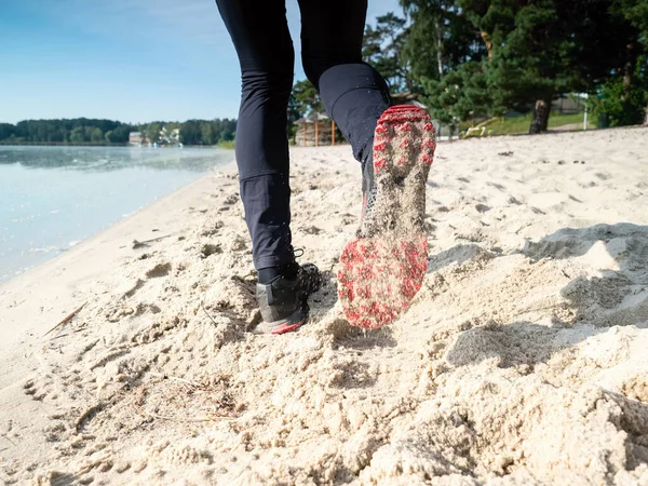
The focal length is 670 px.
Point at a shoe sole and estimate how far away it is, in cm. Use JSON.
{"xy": [392, 223], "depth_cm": 84.9}
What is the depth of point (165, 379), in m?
0.94
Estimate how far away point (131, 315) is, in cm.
112.4
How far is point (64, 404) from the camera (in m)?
0.88
